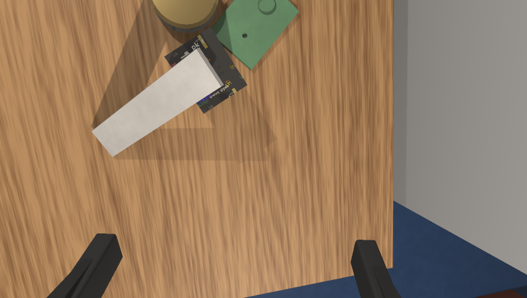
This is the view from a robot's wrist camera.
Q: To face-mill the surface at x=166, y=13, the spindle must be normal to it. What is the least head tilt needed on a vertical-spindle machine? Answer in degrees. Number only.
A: 1
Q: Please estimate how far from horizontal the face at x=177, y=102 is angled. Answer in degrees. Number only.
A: 36
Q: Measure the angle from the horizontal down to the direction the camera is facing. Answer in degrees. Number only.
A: 75
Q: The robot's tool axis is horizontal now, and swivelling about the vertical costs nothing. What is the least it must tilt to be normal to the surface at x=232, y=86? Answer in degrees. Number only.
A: 90
